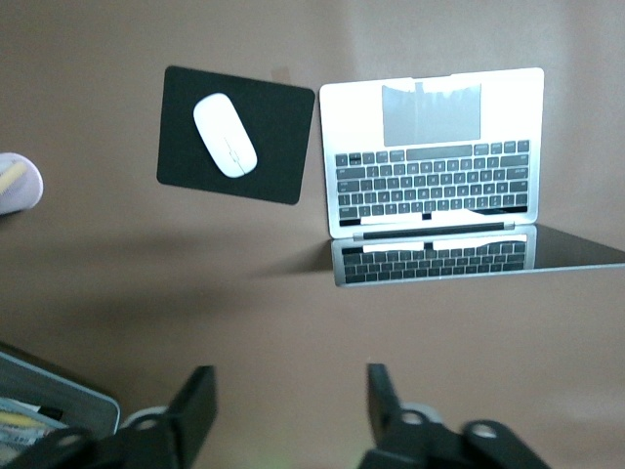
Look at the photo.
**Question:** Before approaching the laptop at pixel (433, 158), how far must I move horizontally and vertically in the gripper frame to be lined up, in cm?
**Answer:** 17.4 cm to the right, 14.1 cm up

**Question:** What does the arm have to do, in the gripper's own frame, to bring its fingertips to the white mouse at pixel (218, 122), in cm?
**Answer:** 12.0 cm to the left, 18.6 cm up, 35.6 cm forward

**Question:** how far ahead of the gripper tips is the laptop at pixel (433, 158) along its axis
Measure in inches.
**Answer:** 14.9 in

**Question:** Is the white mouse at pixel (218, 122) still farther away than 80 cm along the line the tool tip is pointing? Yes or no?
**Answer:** no

